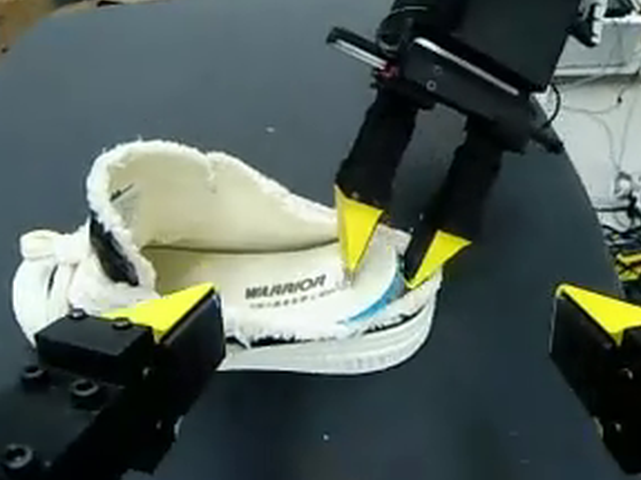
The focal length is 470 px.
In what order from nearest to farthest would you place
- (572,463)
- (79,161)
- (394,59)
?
1. (394,59)
2. (572,463)
3. (79,161)

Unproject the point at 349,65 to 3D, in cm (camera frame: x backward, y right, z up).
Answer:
(-44.9, 2.7, 17.3)

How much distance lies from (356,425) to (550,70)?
206 millimetres

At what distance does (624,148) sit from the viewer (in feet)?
4.480

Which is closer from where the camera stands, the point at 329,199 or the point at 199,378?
the point at 199,378

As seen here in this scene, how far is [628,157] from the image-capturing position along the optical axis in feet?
4.390

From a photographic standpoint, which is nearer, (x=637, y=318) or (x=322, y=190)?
(x=637, y=318)

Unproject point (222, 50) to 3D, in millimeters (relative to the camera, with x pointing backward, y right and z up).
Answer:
(-486, -114, 204)

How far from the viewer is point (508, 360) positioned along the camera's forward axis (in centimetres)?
25.6

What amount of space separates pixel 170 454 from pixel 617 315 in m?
0.237

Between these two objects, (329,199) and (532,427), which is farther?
(329,199)

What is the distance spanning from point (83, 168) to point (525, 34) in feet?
1.207

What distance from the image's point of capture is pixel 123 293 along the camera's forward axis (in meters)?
0.201

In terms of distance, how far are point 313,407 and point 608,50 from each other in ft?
5.873

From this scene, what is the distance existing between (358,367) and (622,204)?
1313 millimetres

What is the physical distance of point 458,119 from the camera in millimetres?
385

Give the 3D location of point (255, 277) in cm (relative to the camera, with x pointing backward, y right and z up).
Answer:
(-27.4, -3.8, -2.3)

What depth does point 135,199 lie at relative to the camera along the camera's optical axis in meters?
0.217

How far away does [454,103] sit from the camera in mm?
197

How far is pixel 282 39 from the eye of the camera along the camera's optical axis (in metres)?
0.491

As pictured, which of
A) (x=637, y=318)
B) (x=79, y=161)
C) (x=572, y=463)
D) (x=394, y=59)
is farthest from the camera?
(x=79, y=161)

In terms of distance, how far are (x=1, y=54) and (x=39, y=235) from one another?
176.7 centimetres

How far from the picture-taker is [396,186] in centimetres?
34.4
